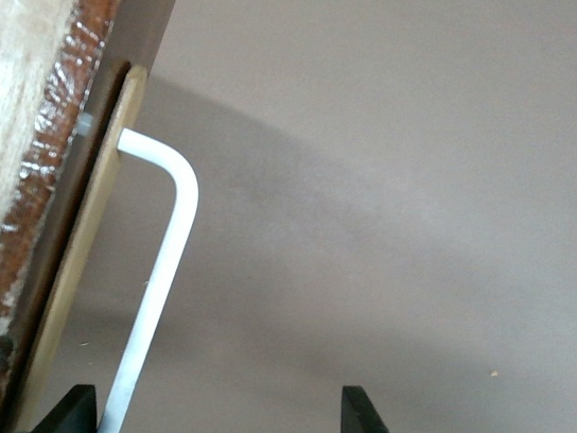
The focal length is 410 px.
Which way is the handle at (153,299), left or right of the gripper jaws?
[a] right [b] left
[b]
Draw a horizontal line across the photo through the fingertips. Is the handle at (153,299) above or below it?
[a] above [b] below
[a]
